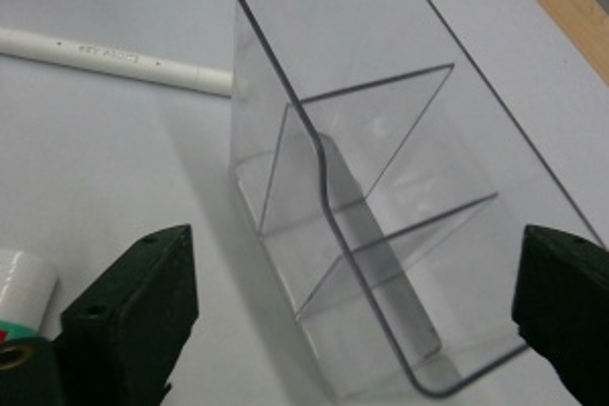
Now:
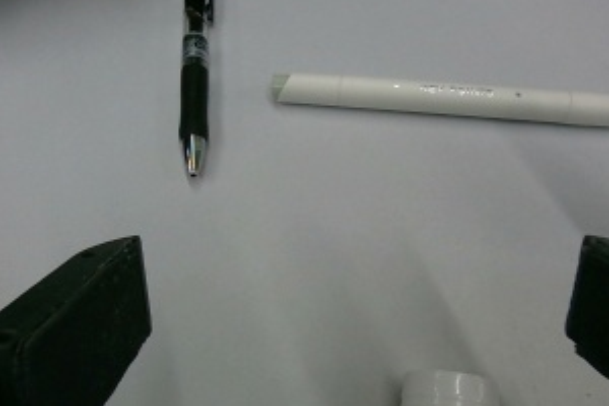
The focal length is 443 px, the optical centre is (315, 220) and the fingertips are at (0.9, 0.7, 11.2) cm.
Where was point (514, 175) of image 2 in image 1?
[149, 125]
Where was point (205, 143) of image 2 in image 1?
out of view
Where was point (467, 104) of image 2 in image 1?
[118, 65]
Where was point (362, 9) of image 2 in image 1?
out of view
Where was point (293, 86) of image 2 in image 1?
out of view
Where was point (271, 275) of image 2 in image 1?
out of view
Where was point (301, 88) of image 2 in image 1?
out of view
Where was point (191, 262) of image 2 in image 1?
out of view
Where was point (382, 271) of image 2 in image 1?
[15, 188]
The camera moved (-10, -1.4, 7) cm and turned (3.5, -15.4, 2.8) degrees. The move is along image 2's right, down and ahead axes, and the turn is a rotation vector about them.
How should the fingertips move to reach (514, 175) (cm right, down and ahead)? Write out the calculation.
Match in image 1: (149, 125)
Lens distortion: small
With the camera's turn undone = (149, 125) rotated by (-3.5, 15.4, -2.8) degrees = (273, 163)
Disparity in x = 273 - 514 = -241 px
Pixels from centre = 273 - 315 = -42 px
Depth = (focal length * move right - pixels from centre * move ahead) / disparity = (443 * (-10) - (-42) * 7) / (-241) = (-4430 - (-294)) / (-241) = -4136 / (-241) = 17.2 cm
Right of the camera = (x - centre x) * depth / focal length = (514 - 315) * 17.2 / 443 = 7.7 cm
Down from the camera = (y - centre y) * depth / focal length = (175 - 220) * 17.2 / 443 = -1.7 cm
Offset = (right, down, depth) - fingertips = (7.7, -1.7, 17.2) - (0.9, 0.7, 11.2) = (6.8, -2.4, 6.0) cm
If I closed now, would that point be between the fingertips? no
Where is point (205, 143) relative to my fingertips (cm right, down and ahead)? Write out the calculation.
Match in image 1: out of view, so can't triangulate
Estimated depth: about 17.9 cm
Right of the camera = (x - centre x) * depth / focal length = (205 - 315) * 17.9 / 443 = -4.4 cm
Down from the camera = (y - centre y) * depth / focal length = (143 - 220) * 17.9 / 443 = -3.1 cm
Offset = (right, down, depth) - fingertips = (-4.4, -3.1, 17.9) - (0.9, 0.7, 11.2) = (-5.3, -3.8, 6.7) cm
If I closed now, would that point be between the fingertips? no
